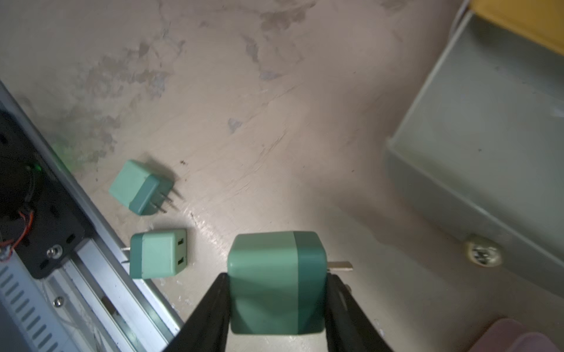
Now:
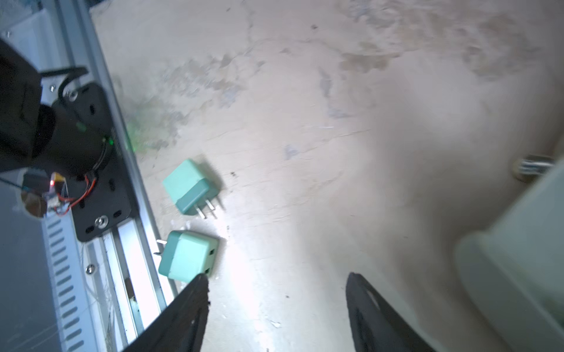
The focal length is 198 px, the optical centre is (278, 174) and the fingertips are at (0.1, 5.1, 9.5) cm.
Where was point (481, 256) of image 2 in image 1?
[393, 157]
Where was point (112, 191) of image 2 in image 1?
[57, 217]
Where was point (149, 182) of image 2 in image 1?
[97, 197]
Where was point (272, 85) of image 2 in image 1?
[198, 63]
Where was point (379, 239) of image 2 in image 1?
[332, 180]
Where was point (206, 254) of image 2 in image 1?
[174, 245]
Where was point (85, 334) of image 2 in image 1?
out of view
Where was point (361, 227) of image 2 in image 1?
[314, 174]
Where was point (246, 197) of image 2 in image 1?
[202, 181]
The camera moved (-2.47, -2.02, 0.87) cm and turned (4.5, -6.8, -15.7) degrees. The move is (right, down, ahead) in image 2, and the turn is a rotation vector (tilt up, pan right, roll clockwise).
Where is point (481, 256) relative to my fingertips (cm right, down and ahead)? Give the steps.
Same point in image 1: (393, 157)
Lens distortion: small
With the camera's turn undone = (393, 157) rotated by (-4.5, 6.8, 15.7) degrees = (425, 209)
Disparity in x = 425 − 481 = -56 px
Pixels from centre = 425 − 278 = 147 px
Depth = (focal length × move right − pixels from centre × move ahead) ÷ disparity = (198 × (-2.47) − 147 × 0.87) ÷ (-56) = (-489.06 − 127.89) ÷ (-56) = -616.95 ÷ (-56) = 11.0 cm
Right of the camera ≈ 11.3 cm
Down from the camera ≈ 4.3 cm
Offset = (right, down, depth) − fingertips = (11.3, 4.3, 11.0) − (0.1, 5.1, 9.5) = (11.2, -0.8, 1.5) cm
Would closing now pinch that exact spot? no
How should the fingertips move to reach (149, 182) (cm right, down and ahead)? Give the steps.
Same point in image 1: (97, 197)
Lens distortion: small
With the camera's turn undone = (97, 197) rotated by (-4.5, 6.8, 15.7) degrees = (134, 167)
Disparity in x = 134 − 149 = -15 px
Pixels from centre = 134 − 278 = -144 px
Depth = (focal length × move right − pixels from centre × move ahead) ÷ disparity = (198 × (-2.47) − (-144) × 0.87) ÷ (-15) = (-489.06 − (-125.28)) ÷ (-15) = -363.78 ÷ (-15) = 24.3 cm
Right of the camera = (x − centre x) × depth ÷ focal length = (149 − 278) × 24.3 ÷ 198 = -15.8 cm
Down from the camera = (y − centre y) × depth ÷ focal length = (182 − 174) × 24.3 ÷ 198 = 1.0 cm
Offset = (right, down, depth) − fingertips = (-15.8, 1.0, 24.3) − (0.1, 5.1, 9.5) = (-15.9, -4.1, 14.8) cm
Would closing now pinch that exact spot? no
